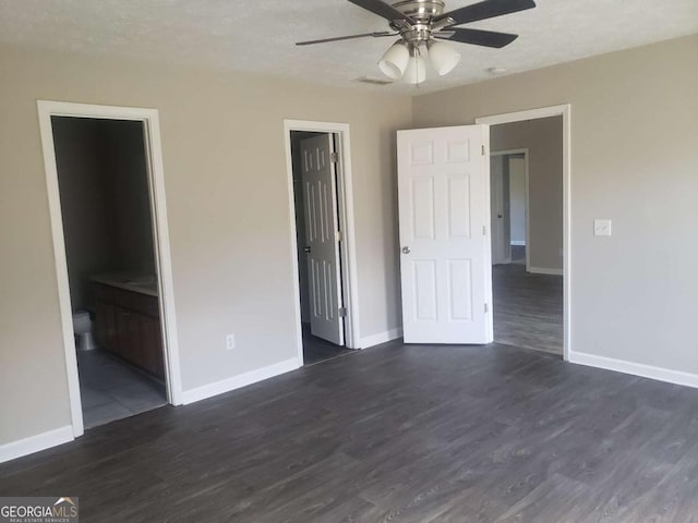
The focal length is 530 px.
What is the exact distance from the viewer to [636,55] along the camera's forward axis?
375cm

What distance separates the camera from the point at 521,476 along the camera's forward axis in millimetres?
2688

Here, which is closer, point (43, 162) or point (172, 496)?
point (172, 496)

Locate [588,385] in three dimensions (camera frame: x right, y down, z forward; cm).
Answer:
(174, 90, 387)

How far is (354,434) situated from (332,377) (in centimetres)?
106

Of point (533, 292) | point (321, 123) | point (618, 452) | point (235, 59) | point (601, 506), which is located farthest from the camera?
point (533, 292)

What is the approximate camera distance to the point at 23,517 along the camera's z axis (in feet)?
8.50

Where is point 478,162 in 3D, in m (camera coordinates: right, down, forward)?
(1.14, -0.87, 4.69)

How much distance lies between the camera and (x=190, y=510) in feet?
8.29

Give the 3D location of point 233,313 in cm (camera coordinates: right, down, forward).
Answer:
(-89, 40, 411)

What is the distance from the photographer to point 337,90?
4645 millimetres

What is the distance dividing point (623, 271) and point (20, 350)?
411cm

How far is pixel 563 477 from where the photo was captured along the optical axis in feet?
8.73

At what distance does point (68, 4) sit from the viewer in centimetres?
252

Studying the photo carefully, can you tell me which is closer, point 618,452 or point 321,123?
point 618,452

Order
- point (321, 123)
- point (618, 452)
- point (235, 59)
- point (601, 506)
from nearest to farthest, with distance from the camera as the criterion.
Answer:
point (601, 506) < point (618, 452) < point (235, 59) < point (321, 123)

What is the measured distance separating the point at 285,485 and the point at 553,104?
3.43m

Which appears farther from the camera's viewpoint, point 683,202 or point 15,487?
point 683,202

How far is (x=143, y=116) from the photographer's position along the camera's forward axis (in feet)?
11.7

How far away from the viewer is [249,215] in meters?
4.13

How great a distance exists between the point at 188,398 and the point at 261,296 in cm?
94

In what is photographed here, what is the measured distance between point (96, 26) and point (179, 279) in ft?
5.50

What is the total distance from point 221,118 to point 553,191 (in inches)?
246
